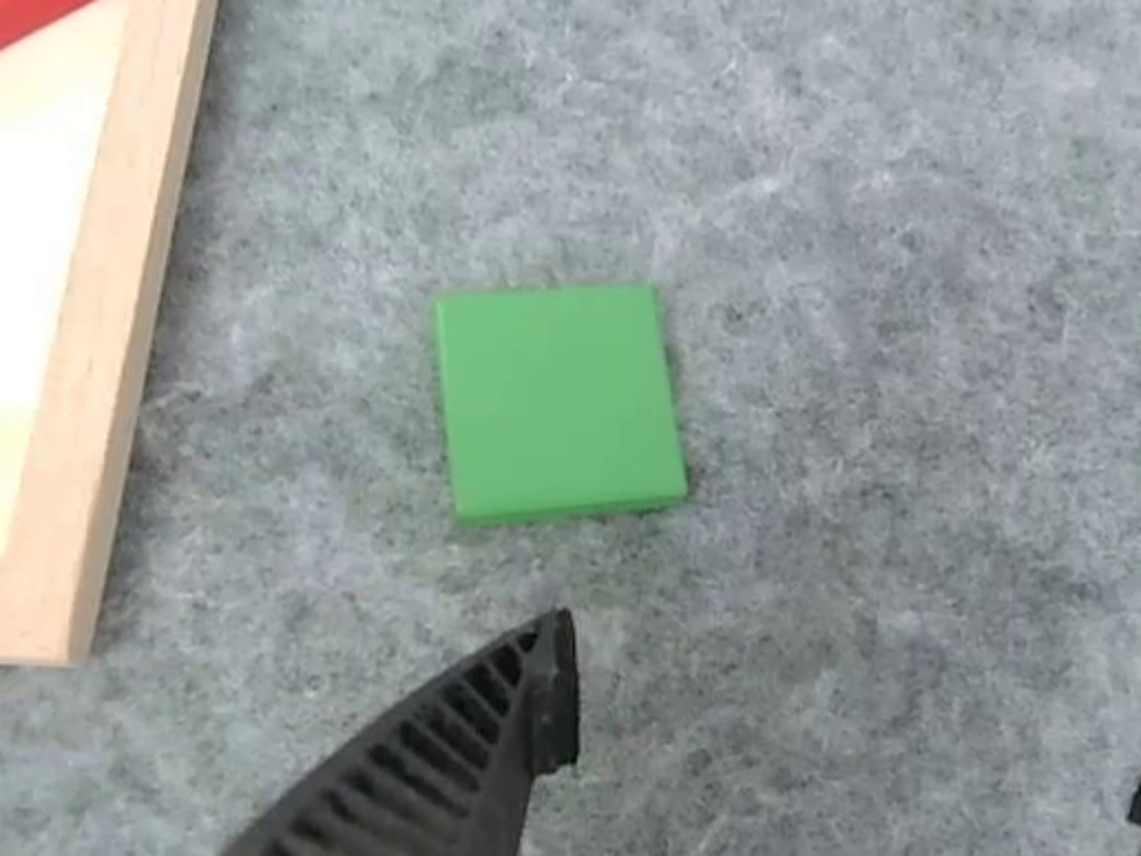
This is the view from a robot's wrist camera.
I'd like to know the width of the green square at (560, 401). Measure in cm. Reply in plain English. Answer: Something like 3.6 centimeters.
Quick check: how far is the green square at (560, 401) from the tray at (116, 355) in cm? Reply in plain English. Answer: Looks like 6.4 centimeters.
